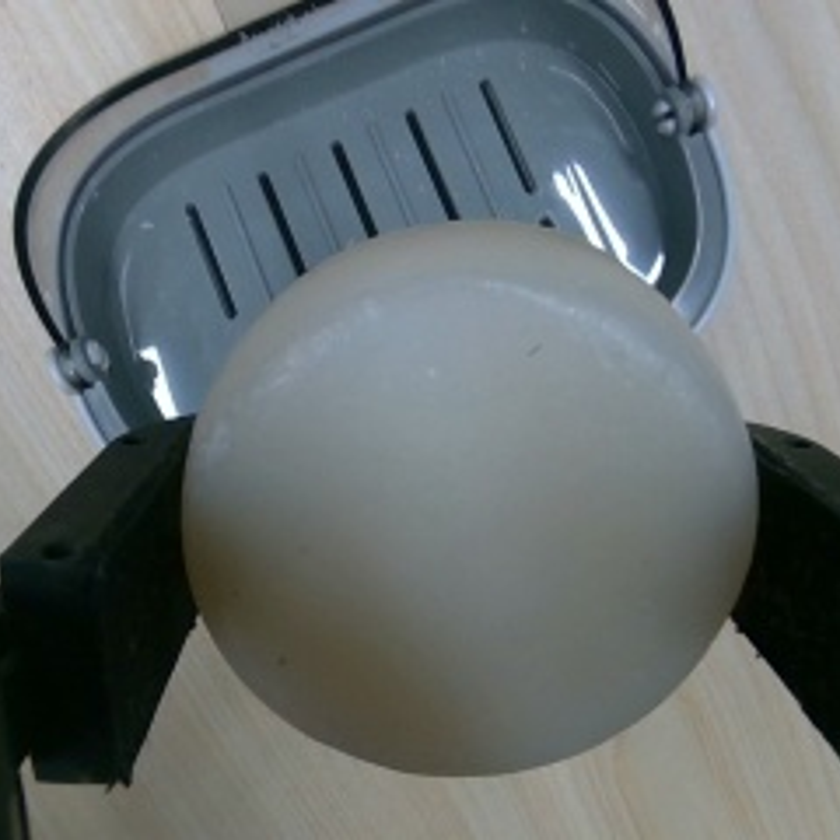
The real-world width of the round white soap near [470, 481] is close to 6 cm.
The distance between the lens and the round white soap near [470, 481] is 8 cm.
